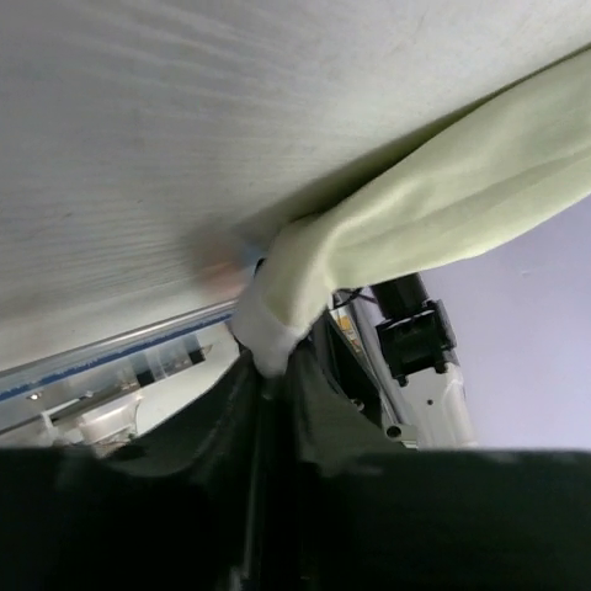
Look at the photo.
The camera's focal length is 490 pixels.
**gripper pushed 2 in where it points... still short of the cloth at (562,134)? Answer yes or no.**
No

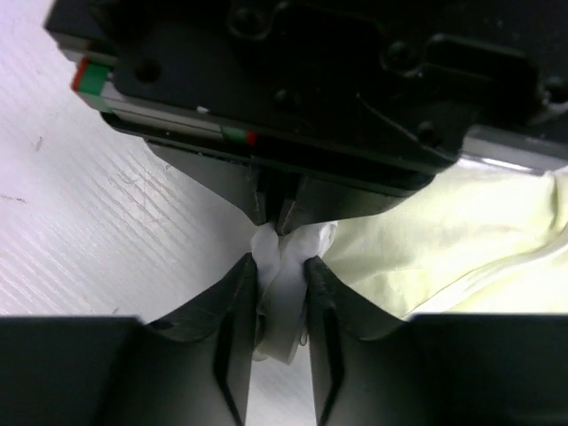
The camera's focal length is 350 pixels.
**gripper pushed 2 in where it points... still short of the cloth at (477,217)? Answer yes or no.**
No

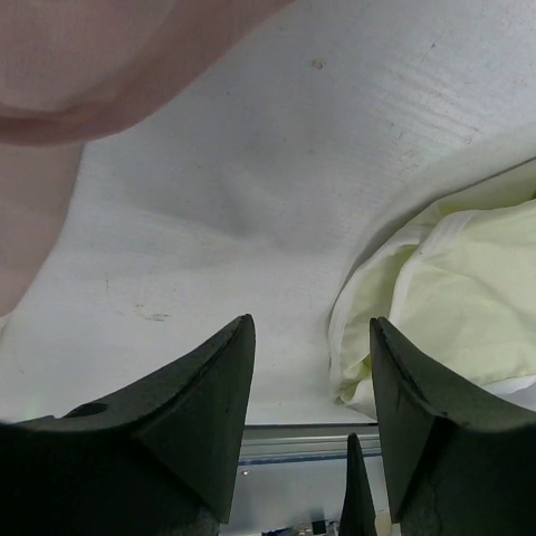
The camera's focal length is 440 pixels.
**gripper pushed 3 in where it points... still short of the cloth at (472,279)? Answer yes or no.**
No

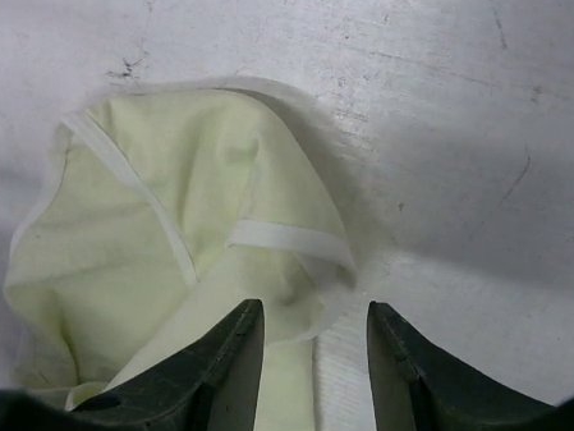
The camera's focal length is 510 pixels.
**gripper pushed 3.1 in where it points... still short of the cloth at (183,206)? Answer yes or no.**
No

